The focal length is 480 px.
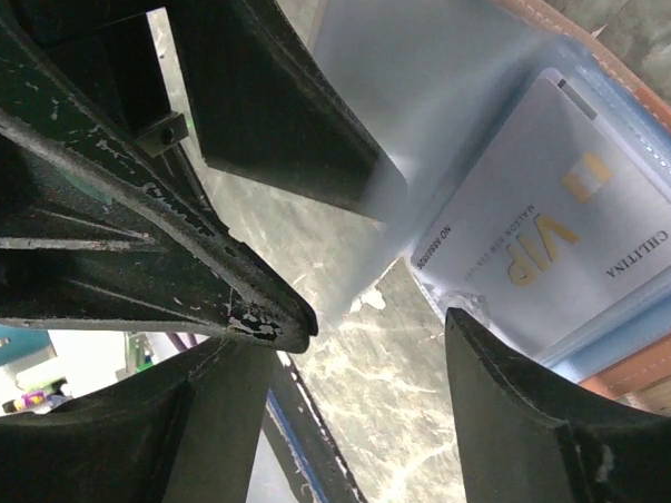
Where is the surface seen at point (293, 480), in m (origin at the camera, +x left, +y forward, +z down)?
(0.034, 0.400, 0.188)

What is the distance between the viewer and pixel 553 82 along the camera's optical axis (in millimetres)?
116

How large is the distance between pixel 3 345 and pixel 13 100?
2859 millimetres

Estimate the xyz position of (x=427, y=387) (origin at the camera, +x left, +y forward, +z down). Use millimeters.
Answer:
(-42, 215, 62)

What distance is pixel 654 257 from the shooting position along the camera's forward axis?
10.5cm

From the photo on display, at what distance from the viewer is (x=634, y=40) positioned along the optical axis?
0.350ft

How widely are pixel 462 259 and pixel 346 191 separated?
44 millimetres

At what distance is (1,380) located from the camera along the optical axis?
8.079ft

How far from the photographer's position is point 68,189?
10.5cm

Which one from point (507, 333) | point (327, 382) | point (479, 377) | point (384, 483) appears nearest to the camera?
point (479, 377)

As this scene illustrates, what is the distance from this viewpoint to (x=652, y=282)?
108mm

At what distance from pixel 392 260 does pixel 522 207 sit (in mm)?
85

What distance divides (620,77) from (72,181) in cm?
12.6

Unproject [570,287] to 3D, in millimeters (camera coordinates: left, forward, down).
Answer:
(-63, 124, 10)

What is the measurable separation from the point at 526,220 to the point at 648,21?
0.179 feet

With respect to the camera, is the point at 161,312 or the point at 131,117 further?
the point at 131,117

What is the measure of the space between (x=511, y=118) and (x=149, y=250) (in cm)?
9.6

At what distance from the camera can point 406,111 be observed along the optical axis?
0.570ft

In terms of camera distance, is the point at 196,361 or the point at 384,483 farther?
the point at 384,483

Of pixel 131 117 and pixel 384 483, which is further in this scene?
pixel 384 483

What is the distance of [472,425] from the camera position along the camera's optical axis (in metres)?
0.10

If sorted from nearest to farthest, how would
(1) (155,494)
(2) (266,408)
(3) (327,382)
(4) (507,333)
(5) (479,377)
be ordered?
1. (1) (155,494)
2. (5) (479,377)
3. (4) (507,333)
4. (3) (327,382)
5. (2) (266,408)

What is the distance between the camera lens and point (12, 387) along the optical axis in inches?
97.04
